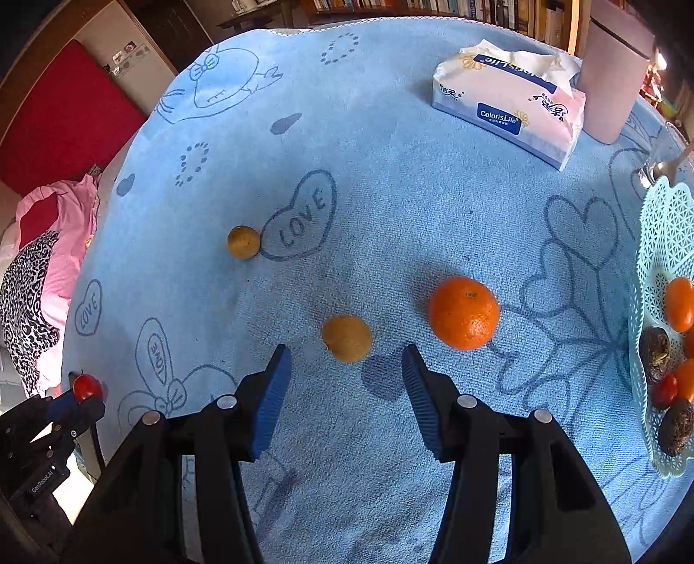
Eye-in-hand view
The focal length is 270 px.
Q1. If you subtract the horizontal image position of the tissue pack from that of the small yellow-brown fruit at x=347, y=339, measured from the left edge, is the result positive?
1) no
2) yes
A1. 1) no

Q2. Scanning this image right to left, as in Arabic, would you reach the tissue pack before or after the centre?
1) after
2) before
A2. 2) before

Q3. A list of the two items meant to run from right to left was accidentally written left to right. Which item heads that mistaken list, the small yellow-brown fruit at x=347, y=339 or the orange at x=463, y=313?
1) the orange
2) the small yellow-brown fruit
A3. 2) the small yellow-brown fruit

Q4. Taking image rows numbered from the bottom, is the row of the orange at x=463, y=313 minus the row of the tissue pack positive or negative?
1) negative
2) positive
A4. 1) negative

